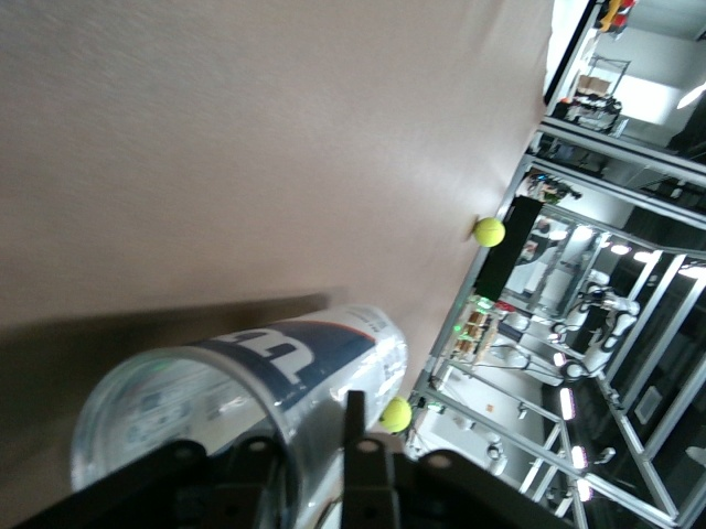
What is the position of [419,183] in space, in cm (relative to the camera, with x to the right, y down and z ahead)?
(5.9, -8.1, 40.2)

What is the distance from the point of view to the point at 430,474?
4.23 inches

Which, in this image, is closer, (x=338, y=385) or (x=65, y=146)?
(x=65, y=146)

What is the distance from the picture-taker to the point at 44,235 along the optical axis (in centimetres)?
10.6

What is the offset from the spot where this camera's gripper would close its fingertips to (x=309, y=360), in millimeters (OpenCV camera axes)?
(-6, -30, -15)

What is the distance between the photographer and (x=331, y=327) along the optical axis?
189mm

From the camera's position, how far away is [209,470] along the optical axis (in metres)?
0.11

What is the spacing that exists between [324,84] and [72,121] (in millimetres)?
113

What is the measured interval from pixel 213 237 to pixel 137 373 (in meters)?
0.06

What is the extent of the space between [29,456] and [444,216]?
20.62 inches

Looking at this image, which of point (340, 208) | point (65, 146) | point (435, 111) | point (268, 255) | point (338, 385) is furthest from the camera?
point (435, 111)

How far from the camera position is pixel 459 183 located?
58.2 cm

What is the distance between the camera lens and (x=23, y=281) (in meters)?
0.11

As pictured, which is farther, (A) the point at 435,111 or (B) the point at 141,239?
(A) the point at 435,111

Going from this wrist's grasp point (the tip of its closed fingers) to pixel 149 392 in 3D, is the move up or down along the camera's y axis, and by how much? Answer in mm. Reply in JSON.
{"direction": "up", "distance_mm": 20}

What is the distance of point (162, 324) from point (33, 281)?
56 millimetres

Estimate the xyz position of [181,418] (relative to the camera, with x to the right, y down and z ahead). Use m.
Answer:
(-0.066, 0.056, 0.161)

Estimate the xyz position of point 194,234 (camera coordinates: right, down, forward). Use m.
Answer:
(-0.059, -0.013, 0.155)

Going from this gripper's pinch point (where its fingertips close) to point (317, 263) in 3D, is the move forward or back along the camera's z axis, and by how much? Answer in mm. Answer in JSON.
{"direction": "forward", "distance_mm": 102}

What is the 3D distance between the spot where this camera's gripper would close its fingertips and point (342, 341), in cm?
3.6

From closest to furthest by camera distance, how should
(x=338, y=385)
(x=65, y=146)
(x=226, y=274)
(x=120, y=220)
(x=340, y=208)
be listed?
(x=65, y=146) → (x=120, y=220) → (x=338, y=385) → (x=226, y=274) → (x=340, y=208)

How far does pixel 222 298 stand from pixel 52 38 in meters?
0.12

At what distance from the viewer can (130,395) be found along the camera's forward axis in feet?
0.45

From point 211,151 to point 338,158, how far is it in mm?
96

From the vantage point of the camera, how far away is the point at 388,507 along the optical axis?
0.291ft

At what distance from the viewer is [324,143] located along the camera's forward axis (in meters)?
0.21

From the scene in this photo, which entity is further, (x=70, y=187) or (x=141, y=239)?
(x=141, y=239)
